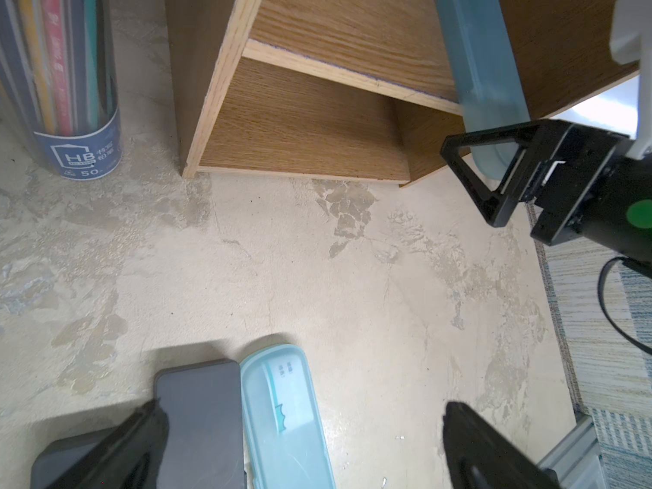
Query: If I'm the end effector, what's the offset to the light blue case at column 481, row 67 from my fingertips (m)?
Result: right: 0.135 m / up: 0.106 m / forward: 0.200 m
